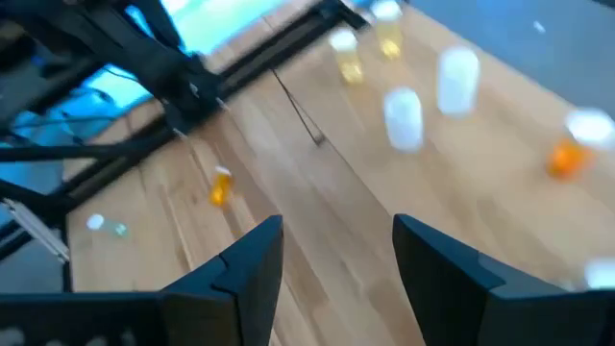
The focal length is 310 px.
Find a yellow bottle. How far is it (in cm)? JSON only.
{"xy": [223, 182], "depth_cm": 55.3}
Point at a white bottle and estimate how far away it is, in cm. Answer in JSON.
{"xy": [402, 102], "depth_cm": 27.3}
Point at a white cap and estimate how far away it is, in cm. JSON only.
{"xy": [97, 219], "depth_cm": 53.9}
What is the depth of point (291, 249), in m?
0.468
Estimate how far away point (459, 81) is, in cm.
27.4
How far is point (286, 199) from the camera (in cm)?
50.9
